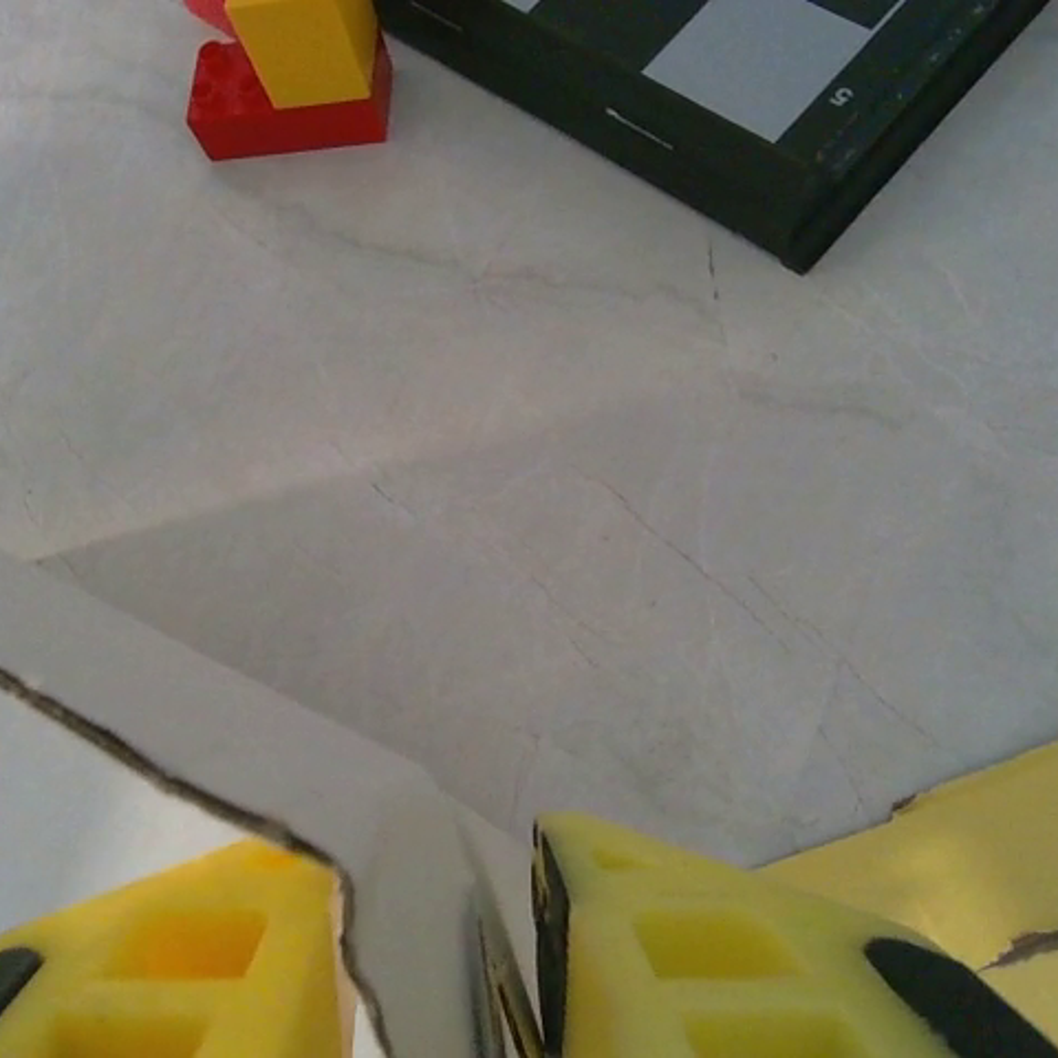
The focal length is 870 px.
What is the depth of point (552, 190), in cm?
26.7
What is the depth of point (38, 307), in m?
0.298
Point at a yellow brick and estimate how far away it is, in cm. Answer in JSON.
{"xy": [307, 45], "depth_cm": 25.0}
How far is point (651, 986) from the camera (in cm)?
5.9
